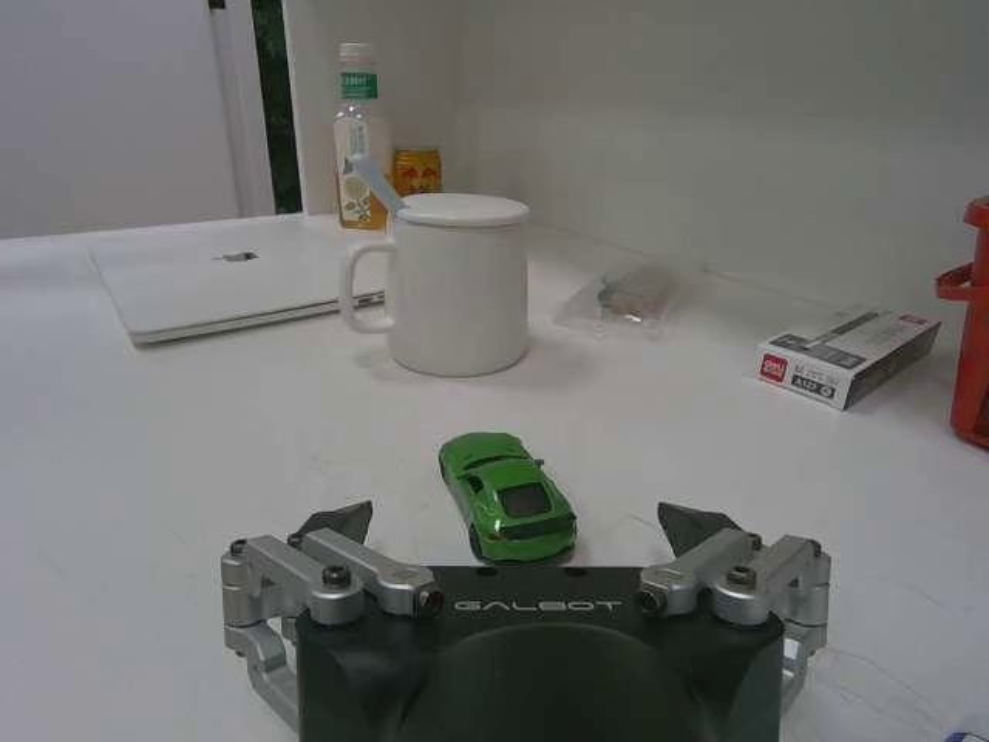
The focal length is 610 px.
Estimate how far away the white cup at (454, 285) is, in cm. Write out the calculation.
Real size ≈ 8.5 cm
Opposite edges: (387, 285), (527, 285)
Size in the image = 527 − 387 = 140 px
Distance = focal length × real size ÷ size in the image = 610 × 8.5 ÷ 140 = 37.0 cm
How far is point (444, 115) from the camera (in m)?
0.880
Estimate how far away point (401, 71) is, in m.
0.820
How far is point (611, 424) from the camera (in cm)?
32.4
